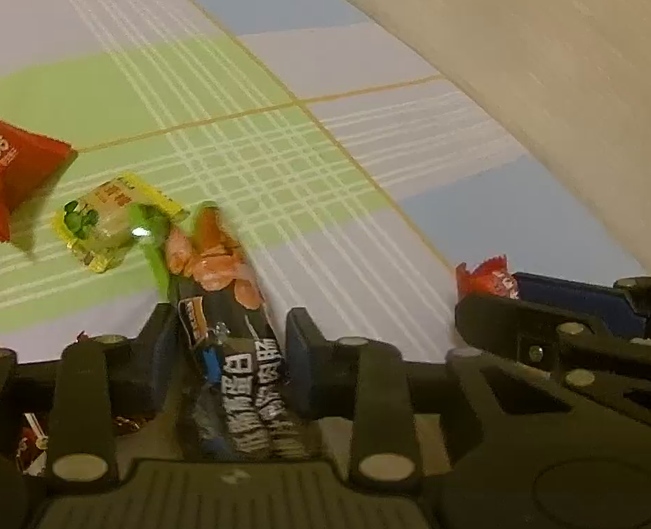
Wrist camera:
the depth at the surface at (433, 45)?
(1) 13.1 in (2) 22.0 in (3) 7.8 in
1

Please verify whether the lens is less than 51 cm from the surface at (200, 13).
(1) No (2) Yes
2

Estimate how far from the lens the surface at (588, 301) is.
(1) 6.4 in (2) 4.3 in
1

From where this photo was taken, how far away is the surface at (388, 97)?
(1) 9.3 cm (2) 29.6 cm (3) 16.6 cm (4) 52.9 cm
2

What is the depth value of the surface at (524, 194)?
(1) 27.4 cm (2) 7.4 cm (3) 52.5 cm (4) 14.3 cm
1

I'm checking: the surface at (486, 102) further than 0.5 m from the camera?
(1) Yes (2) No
2

